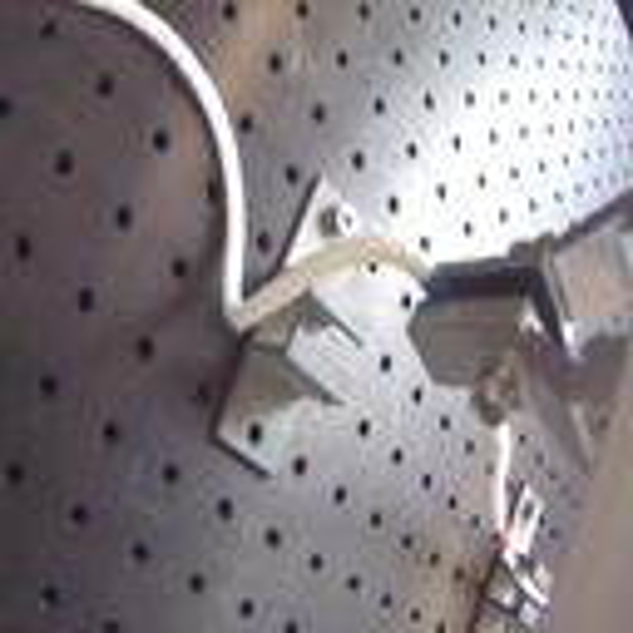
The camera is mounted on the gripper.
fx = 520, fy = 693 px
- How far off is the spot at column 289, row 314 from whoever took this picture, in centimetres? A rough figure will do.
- Its depth is about 19 cm.
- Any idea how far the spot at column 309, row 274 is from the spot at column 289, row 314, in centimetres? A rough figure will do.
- Looks like 3 cm.
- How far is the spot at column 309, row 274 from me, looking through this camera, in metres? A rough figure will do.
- Its depth is about 0.16 m.
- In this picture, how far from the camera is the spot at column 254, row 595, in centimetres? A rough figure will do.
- 19 cm from the camera.
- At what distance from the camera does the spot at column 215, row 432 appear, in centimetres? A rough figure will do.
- 18 cm from the camera.
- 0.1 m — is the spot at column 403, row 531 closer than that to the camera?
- no
